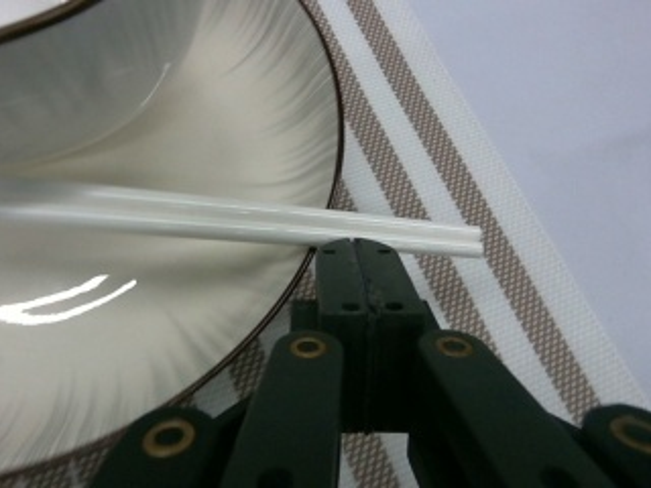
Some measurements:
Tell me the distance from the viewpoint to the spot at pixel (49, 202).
0.088 m
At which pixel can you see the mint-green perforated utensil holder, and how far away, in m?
Not in this picture
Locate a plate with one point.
(90, 356)
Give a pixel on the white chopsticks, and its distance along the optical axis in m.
(293, 218), 0.101 m
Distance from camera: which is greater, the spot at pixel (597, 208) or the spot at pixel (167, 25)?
The spot at pixel (597, 208)
